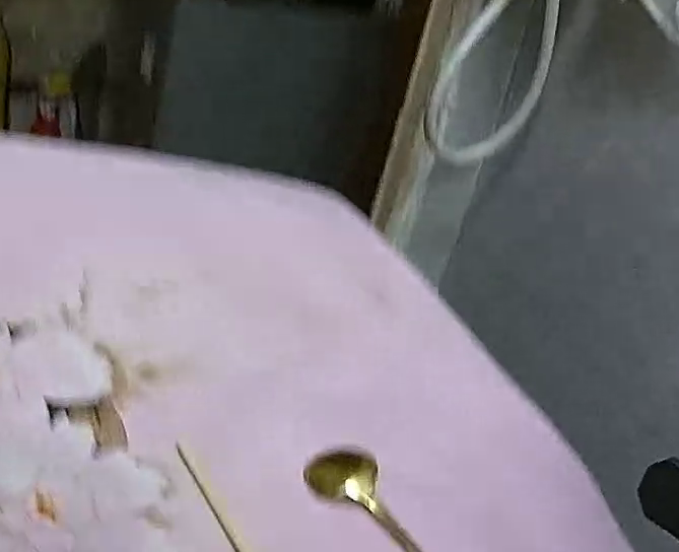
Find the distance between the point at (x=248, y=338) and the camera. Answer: 29.8cm
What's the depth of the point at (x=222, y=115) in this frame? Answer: 122.9cm
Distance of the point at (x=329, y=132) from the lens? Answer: 137.3cm
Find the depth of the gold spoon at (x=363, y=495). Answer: 22.5cm
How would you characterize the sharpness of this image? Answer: Soft and somewhat blurry
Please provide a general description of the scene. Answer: A pink surface decorated with a pale floral design occupies much of the view, with a spoon and a thin, light-colored stick resting on it. Beyond its edge are a grey area and a looped white cable. The background at the upper left is dark and contains several indistinct items.
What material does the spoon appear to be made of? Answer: Shiny metal
